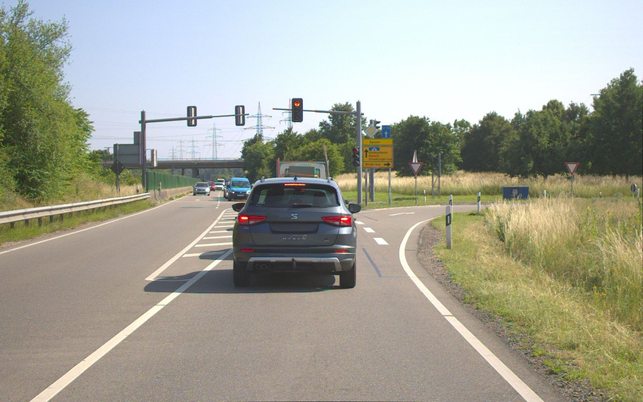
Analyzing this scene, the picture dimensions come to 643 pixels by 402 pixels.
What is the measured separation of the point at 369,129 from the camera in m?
67.9

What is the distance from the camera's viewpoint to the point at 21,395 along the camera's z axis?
26.6ft

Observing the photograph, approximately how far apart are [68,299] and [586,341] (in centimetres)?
695

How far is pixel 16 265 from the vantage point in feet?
66.8

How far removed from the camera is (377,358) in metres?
9.95

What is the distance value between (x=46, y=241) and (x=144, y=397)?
20230 mm

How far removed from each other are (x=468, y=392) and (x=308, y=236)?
7.55 m

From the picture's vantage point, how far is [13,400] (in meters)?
7.92

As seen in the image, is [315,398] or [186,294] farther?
[186,294]

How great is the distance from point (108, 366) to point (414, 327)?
4028mm

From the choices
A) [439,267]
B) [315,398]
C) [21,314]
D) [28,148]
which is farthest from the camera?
[28,148]

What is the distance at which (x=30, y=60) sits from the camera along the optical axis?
45430 mm

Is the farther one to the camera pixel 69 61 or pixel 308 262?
pixel 69 61

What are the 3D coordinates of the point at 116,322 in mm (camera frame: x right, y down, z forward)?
(-2182, 1338, 12338)

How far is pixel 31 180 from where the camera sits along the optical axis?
4753cm

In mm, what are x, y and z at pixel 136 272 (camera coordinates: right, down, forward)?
(-3041, 1251, 19093)

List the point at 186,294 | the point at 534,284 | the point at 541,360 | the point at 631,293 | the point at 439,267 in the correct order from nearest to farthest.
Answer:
the point at 541,360
the point at 631,293
the point at 186,294
the point at 534,284
the point at 439,267

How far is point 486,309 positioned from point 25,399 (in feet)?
24.4

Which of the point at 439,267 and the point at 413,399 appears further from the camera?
the point at 439,267

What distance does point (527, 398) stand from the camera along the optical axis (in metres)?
8.23

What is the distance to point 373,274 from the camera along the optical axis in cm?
1911

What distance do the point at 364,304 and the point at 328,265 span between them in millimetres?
1574

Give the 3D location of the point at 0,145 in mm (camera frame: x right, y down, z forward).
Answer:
(-11213, -1810, 40352)
